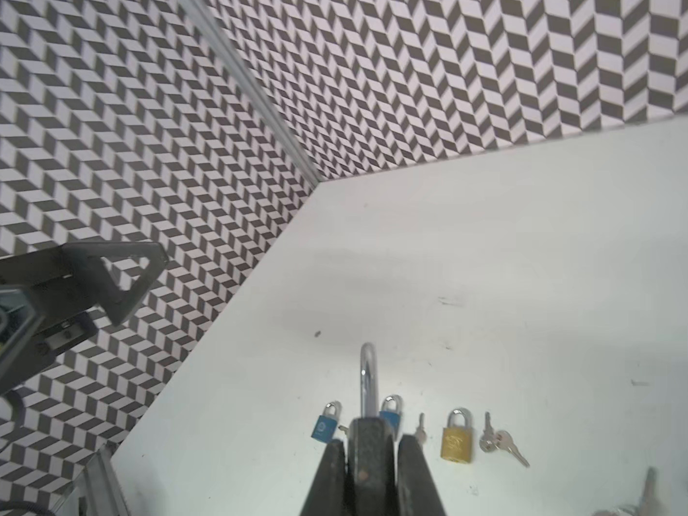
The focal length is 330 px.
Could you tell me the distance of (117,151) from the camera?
0.665 meters

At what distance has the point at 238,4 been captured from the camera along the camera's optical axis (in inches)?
26.71

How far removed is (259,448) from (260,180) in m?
0.619

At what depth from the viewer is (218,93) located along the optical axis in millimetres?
784

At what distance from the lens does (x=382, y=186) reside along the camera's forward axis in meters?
0.668

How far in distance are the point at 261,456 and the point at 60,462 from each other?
48.0 cm

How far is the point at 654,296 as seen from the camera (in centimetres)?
26.3

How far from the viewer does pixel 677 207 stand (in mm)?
301

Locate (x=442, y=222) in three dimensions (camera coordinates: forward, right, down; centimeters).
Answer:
(48.9, 15.2, -5.0)

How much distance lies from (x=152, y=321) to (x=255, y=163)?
42.1 centimetres

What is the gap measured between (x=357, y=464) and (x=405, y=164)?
0.701 m

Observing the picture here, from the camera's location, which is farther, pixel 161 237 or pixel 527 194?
pixel 161 237

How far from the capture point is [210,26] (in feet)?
2.445

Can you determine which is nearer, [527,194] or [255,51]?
[527,194]

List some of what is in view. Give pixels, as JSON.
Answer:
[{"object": "dark padlock", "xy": [367, 376]}]

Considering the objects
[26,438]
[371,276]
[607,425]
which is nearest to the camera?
[607,425]

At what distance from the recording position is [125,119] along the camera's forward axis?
67.1 centimetres

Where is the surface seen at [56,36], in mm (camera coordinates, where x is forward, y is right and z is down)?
(608, -482, -348)
